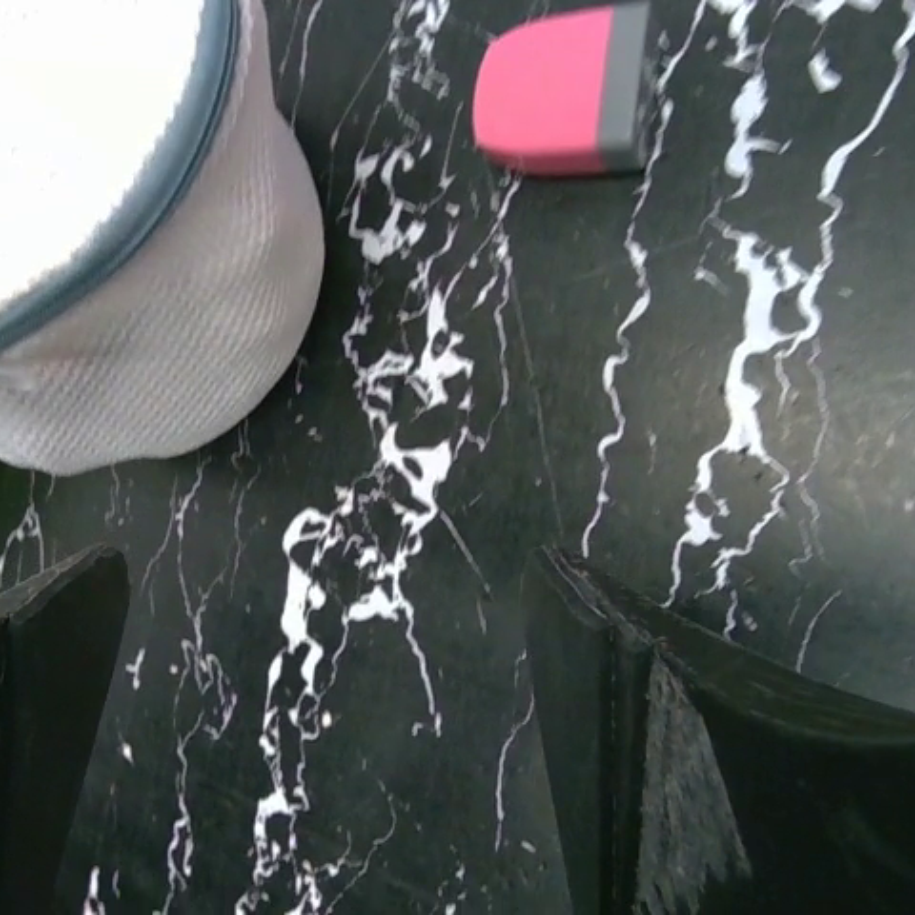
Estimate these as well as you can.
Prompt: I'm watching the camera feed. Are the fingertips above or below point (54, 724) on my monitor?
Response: Above.

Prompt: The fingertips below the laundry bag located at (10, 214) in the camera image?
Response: Yes.

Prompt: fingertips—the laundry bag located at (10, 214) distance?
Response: 4.4 inches.

